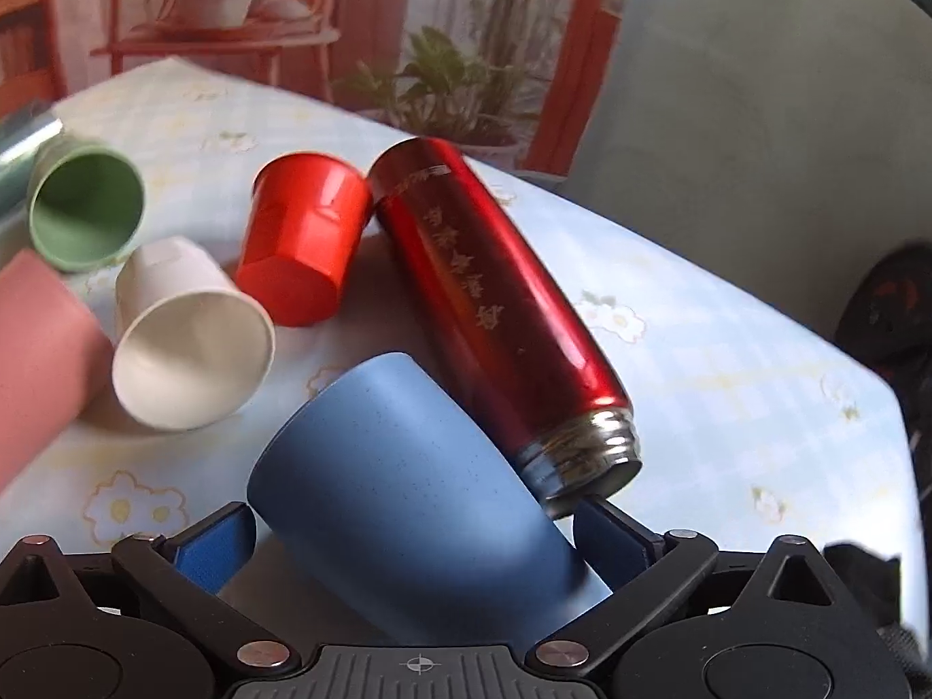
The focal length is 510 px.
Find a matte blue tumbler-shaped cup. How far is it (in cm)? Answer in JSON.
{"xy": [423, 496], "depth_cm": 11.0}
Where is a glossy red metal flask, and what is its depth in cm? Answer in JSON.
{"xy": [497, 320], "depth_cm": 18.1}
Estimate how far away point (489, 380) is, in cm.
17.8
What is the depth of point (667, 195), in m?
1.107
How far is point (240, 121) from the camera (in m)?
0.377
